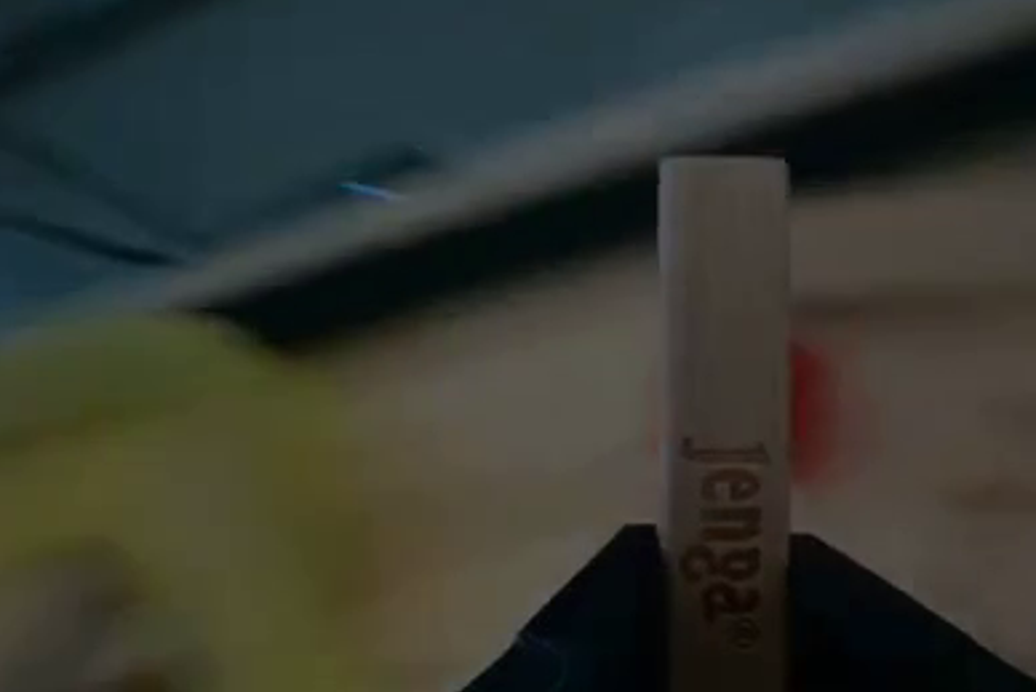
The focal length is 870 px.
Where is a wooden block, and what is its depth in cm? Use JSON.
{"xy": [724, 466], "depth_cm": 9.6}
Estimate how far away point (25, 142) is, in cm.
149.5
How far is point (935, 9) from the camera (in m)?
0.212
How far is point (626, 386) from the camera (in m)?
0.233
